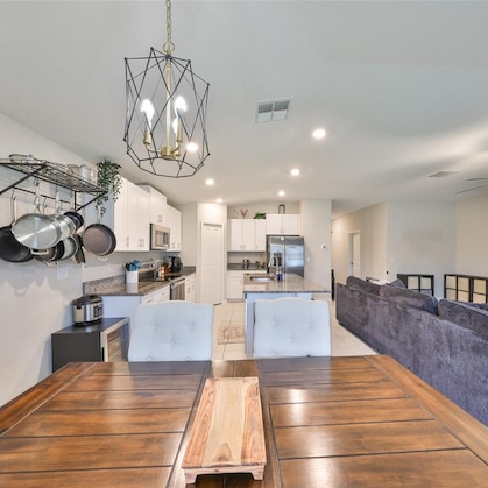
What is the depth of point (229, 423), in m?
0.859
